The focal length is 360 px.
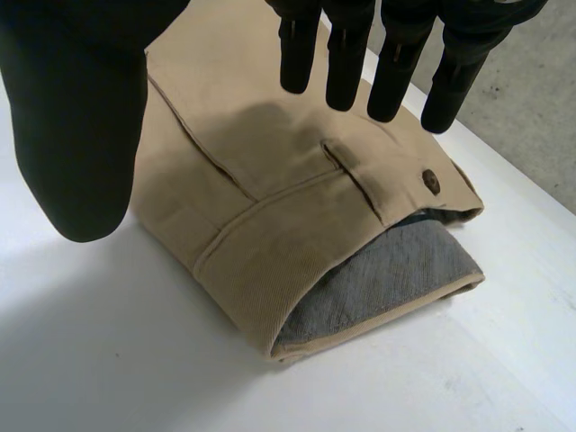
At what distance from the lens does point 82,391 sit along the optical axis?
0.342ft

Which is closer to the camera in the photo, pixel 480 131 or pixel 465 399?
pixel 465 399

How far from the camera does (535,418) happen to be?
187mm

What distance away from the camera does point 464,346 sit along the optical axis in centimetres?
19.9

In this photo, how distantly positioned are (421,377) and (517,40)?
637 millimetres

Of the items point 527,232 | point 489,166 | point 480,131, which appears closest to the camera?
point 527,232

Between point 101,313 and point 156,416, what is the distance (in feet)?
0.126

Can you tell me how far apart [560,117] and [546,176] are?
10.1cm

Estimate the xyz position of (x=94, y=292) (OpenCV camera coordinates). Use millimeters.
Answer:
(-67, 28, 124)

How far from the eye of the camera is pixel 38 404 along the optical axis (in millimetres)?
99

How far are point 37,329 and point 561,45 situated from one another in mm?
741

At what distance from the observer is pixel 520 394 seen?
19.5cm

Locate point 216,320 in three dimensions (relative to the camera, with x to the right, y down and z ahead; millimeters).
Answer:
(-26, 42, 136)

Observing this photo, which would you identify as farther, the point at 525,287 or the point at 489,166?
the point at 489,166

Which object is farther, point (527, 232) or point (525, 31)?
point (525, 31)

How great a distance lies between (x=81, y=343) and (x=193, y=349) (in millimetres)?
35

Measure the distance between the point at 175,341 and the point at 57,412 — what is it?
37 millimetres

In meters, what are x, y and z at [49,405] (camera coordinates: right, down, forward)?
(-0.067, 0.055, 0.100)

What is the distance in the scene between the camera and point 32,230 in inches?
5.18

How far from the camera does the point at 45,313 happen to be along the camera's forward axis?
0.114 metres

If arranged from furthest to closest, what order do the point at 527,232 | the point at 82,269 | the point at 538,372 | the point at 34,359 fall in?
the point at 527,232
the point at 538,372
the point at 82,269
the point at 34,359

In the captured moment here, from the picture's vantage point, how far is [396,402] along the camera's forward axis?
0.150m

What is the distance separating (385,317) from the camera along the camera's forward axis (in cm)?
16.6
